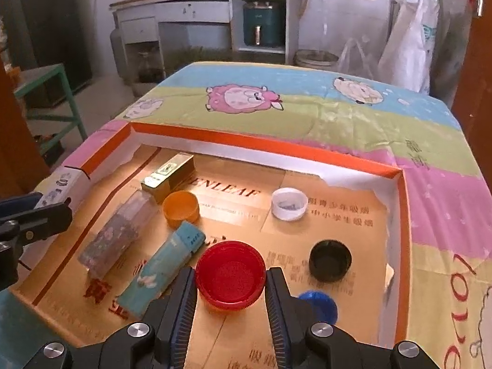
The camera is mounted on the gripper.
(1) A scan reads the image's pixels row by row starting from the top. Which does it reach first, the black cap at (330, 260) or the white cap at (288, 203)?
Solution: the white cap
(2) If a cloth were dragged sideways across the view toward the right, which would be the final one it met, the black cap at (330, 260) or the red cap at (230, 268)?
Solution: the black cap
